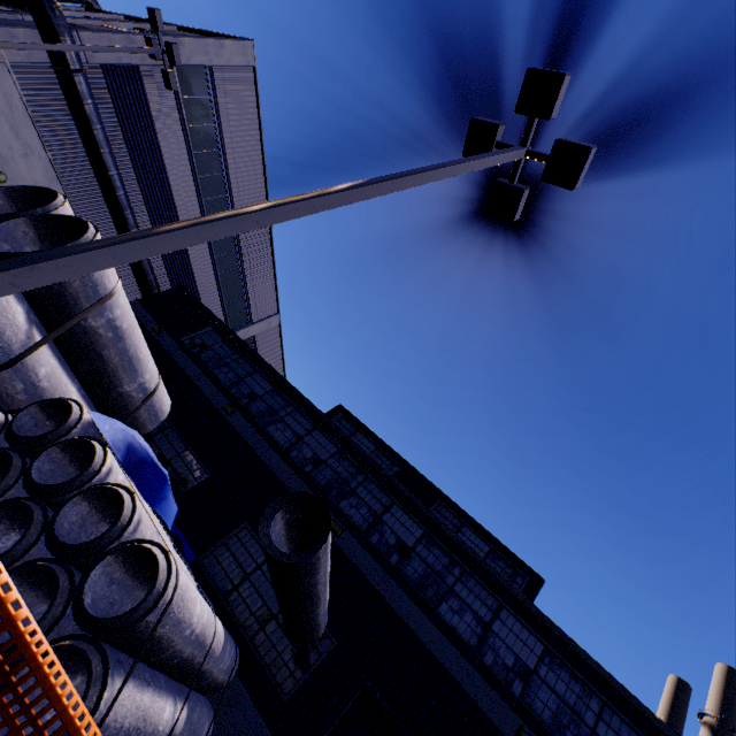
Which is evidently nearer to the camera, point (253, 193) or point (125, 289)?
point (125, 289)

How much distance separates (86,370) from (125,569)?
563cm

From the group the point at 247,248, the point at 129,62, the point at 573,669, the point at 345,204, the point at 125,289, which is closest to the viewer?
the point at 345,204

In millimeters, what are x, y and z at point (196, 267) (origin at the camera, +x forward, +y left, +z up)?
(22156, 10351, 6058)

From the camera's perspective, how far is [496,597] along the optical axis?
9.88 meters

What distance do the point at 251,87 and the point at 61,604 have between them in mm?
22889

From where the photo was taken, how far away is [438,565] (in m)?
10.4

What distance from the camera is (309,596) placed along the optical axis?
6.36m

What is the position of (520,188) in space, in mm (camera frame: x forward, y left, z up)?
(7234, -2995, 3538)

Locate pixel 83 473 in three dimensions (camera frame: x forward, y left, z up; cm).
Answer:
(530, 410, -152)

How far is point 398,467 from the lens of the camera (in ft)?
52.6

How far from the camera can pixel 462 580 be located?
33.4 feet

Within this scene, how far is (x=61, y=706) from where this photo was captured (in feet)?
6.71

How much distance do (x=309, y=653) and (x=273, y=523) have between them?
5335mm

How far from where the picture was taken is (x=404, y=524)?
1117 cm

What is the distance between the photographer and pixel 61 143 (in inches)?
597

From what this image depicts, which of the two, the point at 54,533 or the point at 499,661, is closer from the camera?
the point at 54,533

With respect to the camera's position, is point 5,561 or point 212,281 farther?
point 212,281

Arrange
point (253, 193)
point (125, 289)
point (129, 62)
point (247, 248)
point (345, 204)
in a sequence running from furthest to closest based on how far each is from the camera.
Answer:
point (247, 248) > point (253, 193) > point (125, 289) > point (129, 62) > point (345, 204)

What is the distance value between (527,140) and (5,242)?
10650mm

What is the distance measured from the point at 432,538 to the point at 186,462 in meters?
8.18

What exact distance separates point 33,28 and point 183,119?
5.54 m

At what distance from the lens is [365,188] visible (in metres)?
4.54
